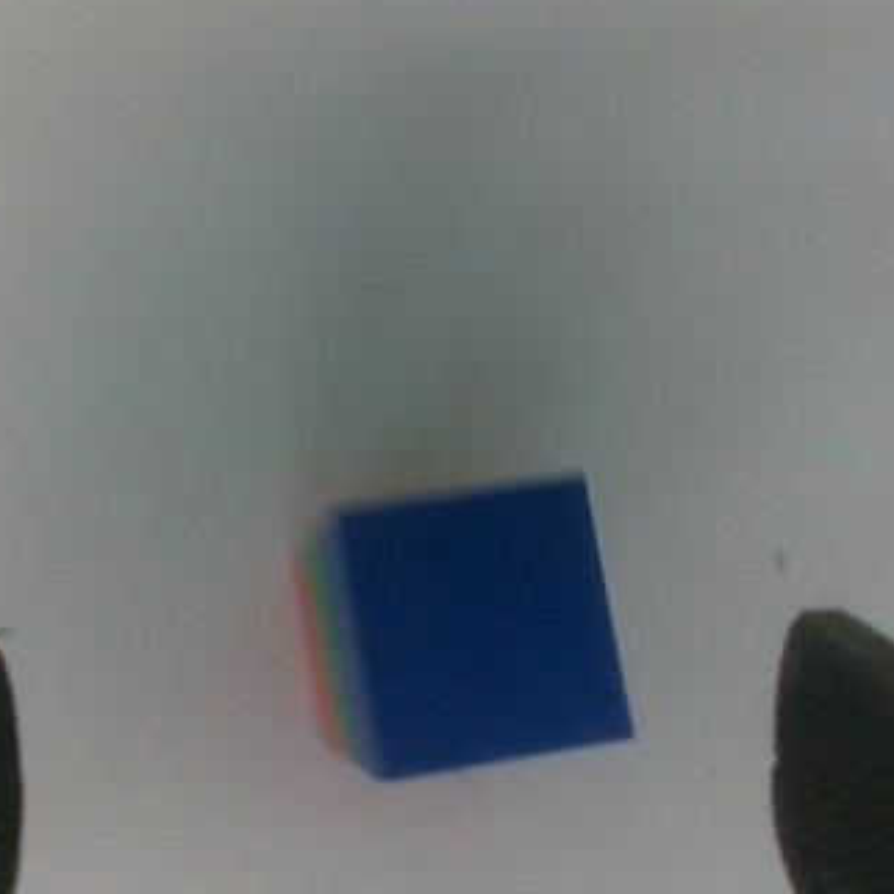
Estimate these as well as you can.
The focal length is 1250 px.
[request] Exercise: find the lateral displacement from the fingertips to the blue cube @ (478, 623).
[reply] Right 19 millimeters
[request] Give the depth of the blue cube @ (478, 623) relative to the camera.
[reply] Approx. 248 millimeters
